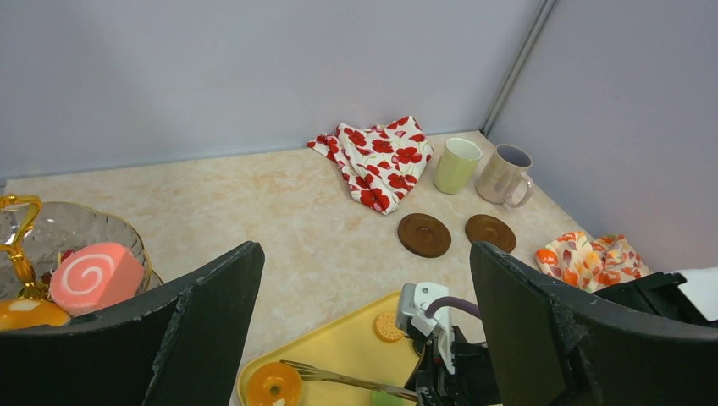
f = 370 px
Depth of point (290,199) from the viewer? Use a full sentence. From the lens, point (290,199) is about 29.2 inches away.
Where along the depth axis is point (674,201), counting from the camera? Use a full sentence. Point (674,201) sits 29.2 inches from the camera.
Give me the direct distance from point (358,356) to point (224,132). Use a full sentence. The distance of point (358,356) from point (224,132) is about 21.3 inches.
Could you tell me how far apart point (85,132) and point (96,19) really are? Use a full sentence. The vector from point (85,132) to point (96,19) has a length of 8.3 inches.
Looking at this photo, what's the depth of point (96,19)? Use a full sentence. The estimated depth of point (96,19) from the camera is 22.0 inches.
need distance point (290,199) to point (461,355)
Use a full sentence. In the real scene, point (290,199) and point (461,355) are separated by 19.2 inches, point to point.
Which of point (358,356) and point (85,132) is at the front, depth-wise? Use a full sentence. Comparing point (358,356) with point (85,132), the nearer to the camera is point (358,356).
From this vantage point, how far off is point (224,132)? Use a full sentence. Measured from the camera, point (224,132) is 31.0 inches away.
